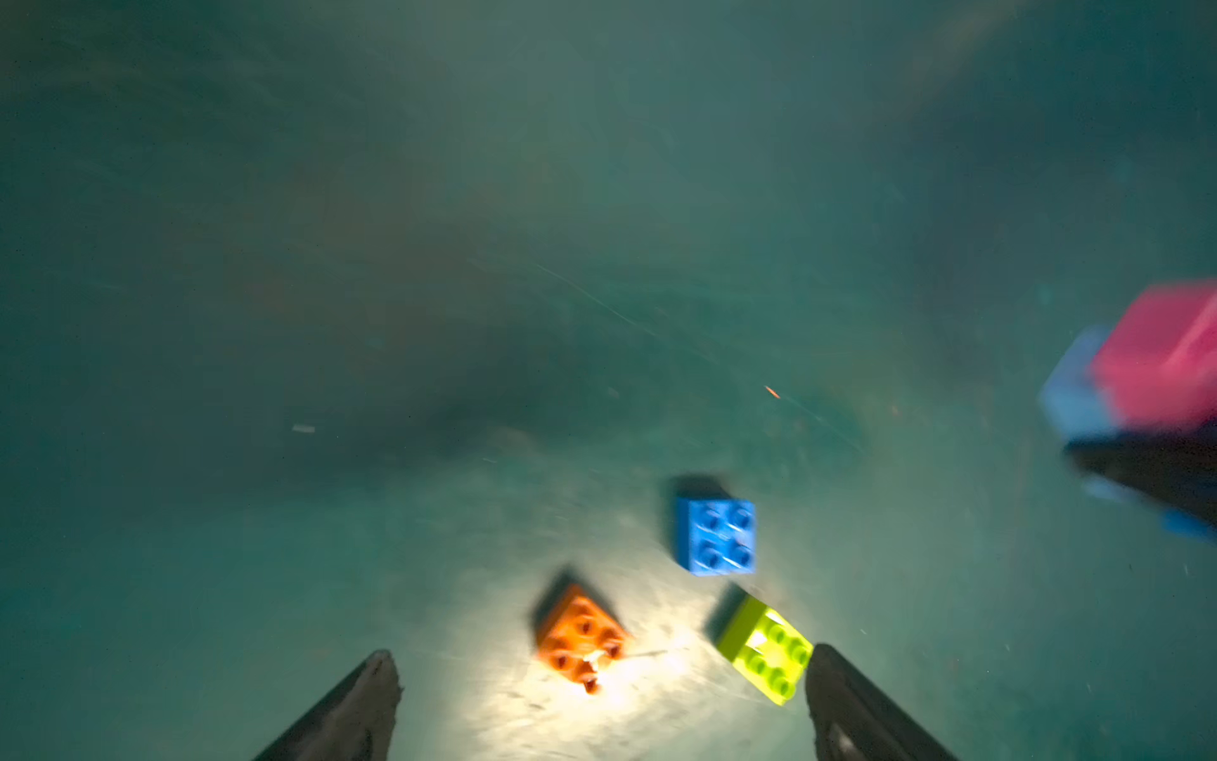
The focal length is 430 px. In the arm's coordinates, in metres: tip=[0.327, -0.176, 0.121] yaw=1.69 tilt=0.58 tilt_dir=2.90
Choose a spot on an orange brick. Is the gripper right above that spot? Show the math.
Orange brick: at (580, 638)
Going straight down, the gripper lands at: (550, 533)
Error right in the image ≈ 0.011 m
Error up in the image ≈ -0.037 m
Image right, in the arm's axes = (cos(yaw), sin(yaw)) = (cos(1.69), sin(1.69)) = (-0.119, 0.993)
Image up, in the arm's axes = (-sin(yaw), cos(yaw)) = (-0.993, -0.119)
Move = error right × image right + error up × image up = 0.011 × (-0.119, 0.993) + (-0.037) × (-0.993, -0.119) = (0.035, 0.015) m
New position = tip + move = (0.327, -0.176) + (0.035, 0.015) = (0.362, -0.161) m
Distance to move = √(0.035² + 0.015²) = 0.038 m
Lined up (within 0.02 m)? 0.038 ≥ 0.02, so no
